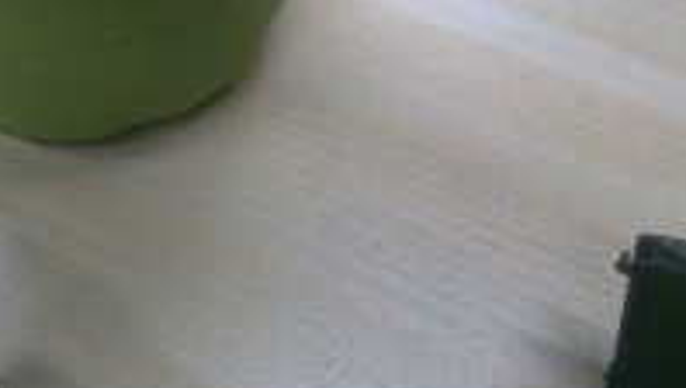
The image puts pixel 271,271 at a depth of 11 centimetres.
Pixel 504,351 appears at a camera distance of 11 centimetres.
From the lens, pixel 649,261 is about 9 centimetres away.
